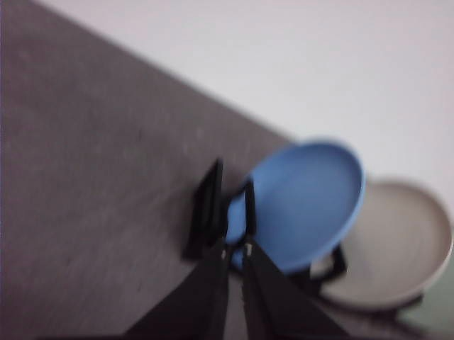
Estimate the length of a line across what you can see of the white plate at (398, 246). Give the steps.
Real span ≈ 17.2 cm
Edges: (370, 309), (422, 190)
Apparent span = √((422 − 370)² + (309 − 190)²) = 130 px
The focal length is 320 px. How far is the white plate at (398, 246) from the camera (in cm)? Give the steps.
Depth = focal length × real span / apparent span = 320 × 17.2 / 130 = 42.3 cm
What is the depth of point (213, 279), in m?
0.09
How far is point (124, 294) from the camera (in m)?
0.32
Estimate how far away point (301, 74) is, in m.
0.74
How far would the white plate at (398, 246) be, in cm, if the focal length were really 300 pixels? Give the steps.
Depth = focal length × real span / apparent span = 300 × 17.2 / 130 = 39.7 cm
